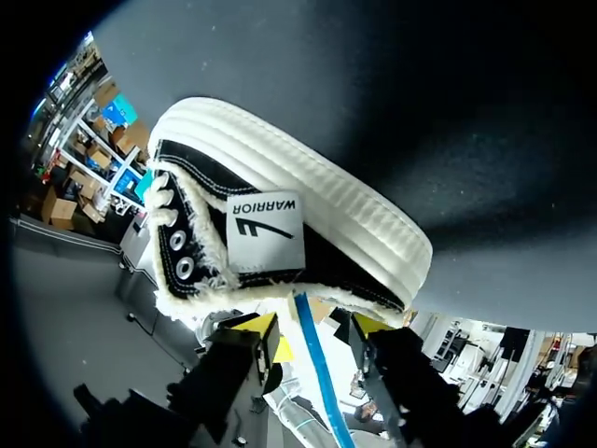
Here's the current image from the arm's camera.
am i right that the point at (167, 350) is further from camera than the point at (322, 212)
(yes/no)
yes
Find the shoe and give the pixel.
(309, 201)
